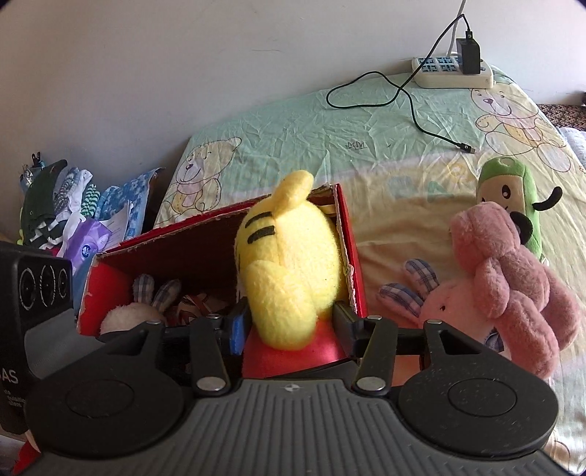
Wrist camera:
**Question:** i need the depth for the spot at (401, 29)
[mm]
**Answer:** 397 millimeters.

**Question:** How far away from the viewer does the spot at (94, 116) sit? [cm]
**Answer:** 54 centimeters.

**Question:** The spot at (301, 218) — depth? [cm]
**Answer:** 13 centimeters.

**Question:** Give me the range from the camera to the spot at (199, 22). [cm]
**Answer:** 39 centimeters.

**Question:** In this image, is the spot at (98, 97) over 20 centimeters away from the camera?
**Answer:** Yes.

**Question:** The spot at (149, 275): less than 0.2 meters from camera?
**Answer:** No.

